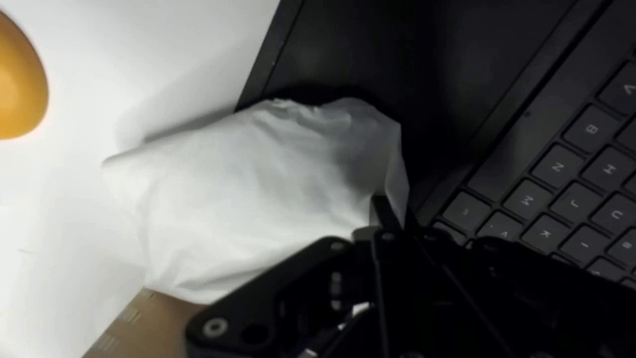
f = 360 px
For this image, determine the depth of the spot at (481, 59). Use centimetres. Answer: 15.0 cm
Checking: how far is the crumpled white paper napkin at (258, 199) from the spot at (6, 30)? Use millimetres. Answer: 142 mm
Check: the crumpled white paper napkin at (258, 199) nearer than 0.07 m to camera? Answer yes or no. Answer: No
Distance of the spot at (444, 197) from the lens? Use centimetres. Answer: 17.6 cm
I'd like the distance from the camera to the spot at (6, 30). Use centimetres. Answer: 17.1 cm
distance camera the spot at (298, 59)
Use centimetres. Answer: 16.0 cm
